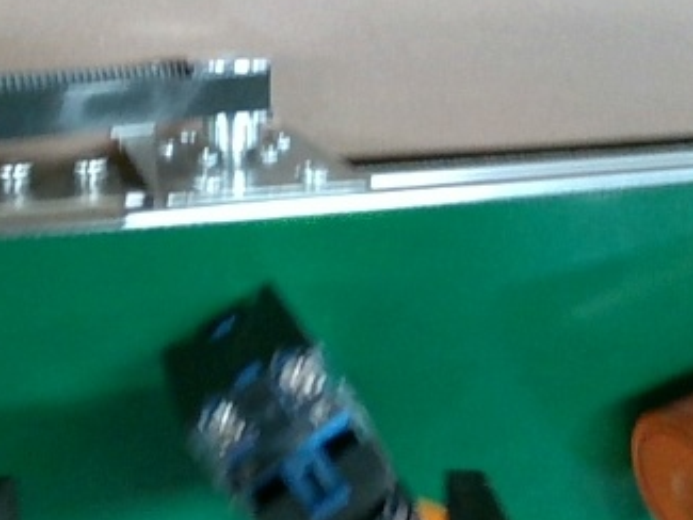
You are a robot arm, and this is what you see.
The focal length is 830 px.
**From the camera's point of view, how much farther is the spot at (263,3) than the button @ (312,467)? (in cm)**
5.4 cm

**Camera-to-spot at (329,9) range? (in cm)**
23.7 cm

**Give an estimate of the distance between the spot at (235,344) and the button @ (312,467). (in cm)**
3.0 cm

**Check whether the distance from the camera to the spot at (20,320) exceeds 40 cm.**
no

